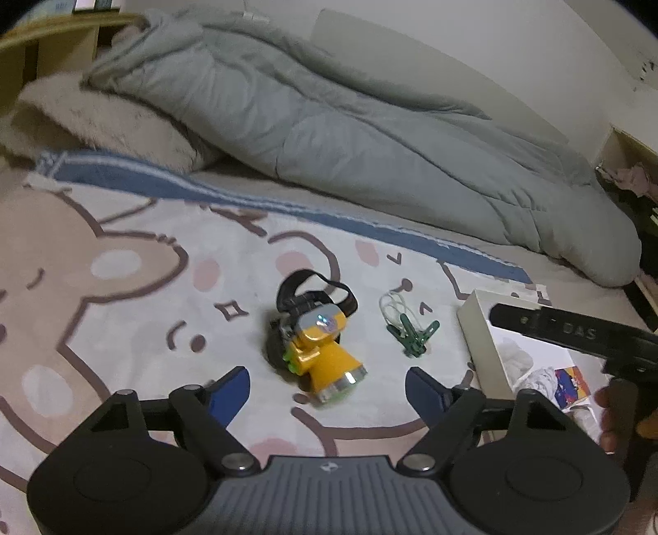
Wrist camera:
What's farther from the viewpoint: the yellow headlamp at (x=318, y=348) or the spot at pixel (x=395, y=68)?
spot at pixel (x=395, y=68)
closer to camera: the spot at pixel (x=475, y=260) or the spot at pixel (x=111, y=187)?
spot at pixel (x=111, y=187)
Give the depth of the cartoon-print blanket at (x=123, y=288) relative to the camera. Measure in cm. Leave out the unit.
27.2
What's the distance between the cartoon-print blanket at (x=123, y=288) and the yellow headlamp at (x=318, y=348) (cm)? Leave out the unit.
21.6
